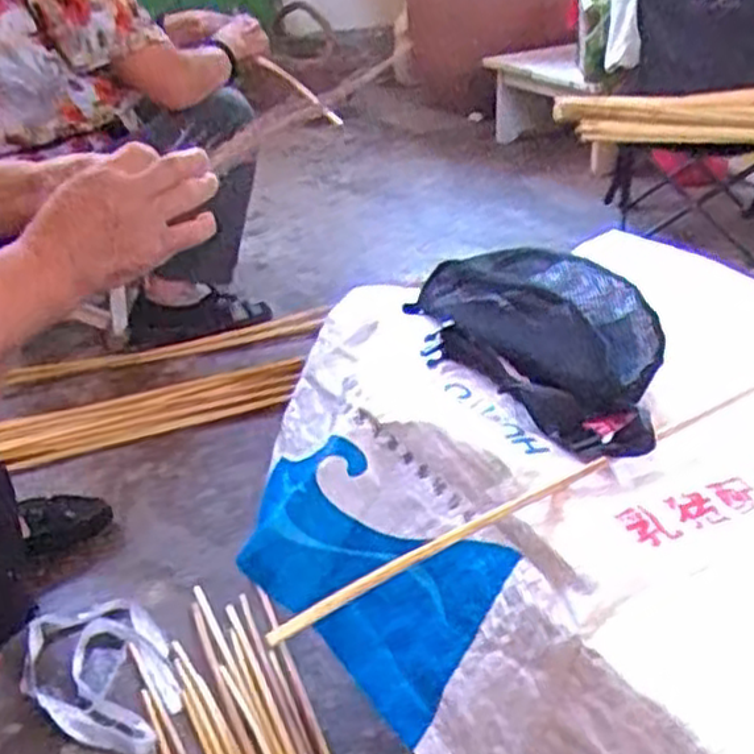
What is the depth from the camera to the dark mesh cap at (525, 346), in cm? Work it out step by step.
Edges: (429, 276), (655, 444)
Physical size parallel to the image plane ≈ 27.1 cm
Apparent size = √((655 − 429)² + (444 − 276)²) = 282 px
Focal length ≈ 900 px
Distance = focal length × physical size / apparent size = 900 × 27.1 / 282 = 86.5 cm
